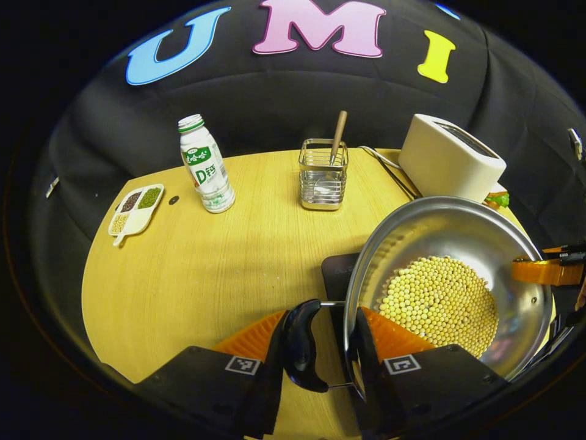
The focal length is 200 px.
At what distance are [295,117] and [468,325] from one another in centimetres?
63.5

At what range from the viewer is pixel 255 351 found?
0.080 m

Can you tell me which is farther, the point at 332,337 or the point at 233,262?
the point at 233,262

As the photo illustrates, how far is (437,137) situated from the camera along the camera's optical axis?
24.2cm

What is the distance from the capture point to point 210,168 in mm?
282

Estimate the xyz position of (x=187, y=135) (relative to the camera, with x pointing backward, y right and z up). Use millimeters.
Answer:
(-232, -159, 138)

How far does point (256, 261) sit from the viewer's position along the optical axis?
27.3 cm

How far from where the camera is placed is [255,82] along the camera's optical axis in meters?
0.390

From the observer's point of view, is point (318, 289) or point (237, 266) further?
point (237, 266)

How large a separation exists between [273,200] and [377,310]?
0.273m

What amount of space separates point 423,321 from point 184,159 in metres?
0.398

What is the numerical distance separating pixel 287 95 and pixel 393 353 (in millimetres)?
597

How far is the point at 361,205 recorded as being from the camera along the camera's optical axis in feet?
1.085

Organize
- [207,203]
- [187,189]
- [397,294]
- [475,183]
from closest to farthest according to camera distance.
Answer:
[397,294] < [475,183] < [207,203] < [187,189]

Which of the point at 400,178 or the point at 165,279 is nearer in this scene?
the point at 165,279

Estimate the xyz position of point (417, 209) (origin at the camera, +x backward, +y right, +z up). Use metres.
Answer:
(-0.169, 0.125, 0.012)

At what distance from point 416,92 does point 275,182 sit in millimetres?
538

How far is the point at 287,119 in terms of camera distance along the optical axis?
498 millimetres

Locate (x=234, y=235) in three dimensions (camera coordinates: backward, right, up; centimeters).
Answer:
(-31.0, -9.6, -2.8)

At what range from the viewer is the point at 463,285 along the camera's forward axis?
161mm

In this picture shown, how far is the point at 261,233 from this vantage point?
30.8 cm

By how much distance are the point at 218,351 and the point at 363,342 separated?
0.079m

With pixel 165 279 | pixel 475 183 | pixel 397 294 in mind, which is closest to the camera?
pixel 397 294
